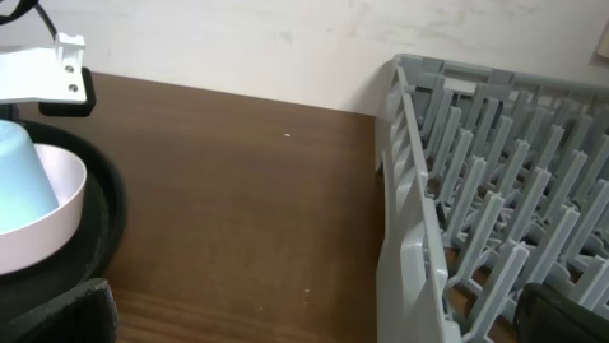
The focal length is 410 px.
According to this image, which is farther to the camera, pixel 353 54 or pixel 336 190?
pixel 353 54

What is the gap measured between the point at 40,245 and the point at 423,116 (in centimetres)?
44.9

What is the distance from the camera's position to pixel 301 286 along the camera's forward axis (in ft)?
1.073

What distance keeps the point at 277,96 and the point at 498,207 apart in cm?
39.2

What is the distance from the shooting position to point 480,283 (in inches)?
13.39

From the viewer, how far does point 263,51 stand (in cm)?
58.4

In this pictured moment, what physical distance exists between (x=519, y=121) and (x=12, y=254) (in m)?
0.549

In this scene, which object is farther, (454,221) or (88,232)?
(454,221)

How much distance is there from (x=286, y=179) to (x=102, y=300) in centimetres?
35.9

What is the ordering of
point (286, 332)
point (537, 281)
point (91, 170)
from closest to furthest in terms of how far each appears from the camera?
point (286, 332) < point (537, 281) < point (91, 170)

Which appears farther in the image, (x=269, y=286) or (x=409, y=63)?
(x=409, y=63)

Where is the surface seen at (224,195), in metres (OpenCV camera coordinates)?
(-0.078, 0.023, 0.411)

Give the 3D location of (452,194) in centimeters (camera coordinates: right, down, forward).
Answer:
(15.2, 2.3, 42.3)

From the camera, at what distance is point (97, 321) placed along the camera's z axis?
3.53 inches

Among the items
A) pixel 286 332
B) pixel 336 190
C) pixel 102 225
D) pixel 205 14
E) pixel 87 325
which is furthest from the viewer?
pixel 205 14

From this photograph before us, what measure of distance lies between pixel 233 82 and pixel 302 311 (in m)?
0.400

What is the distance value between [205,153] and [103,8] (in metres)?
0.292

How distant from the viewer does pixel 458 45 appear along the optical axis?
550mm

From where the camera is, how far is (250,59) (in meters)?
0.591

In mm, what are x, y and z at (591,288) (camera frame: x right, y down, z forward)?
(174, 71, 250)

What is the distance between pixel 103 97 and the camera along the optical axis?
55.7cm

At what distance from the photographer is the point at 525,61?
0.550 metres

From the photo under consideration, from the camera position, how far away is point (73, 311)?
80mm
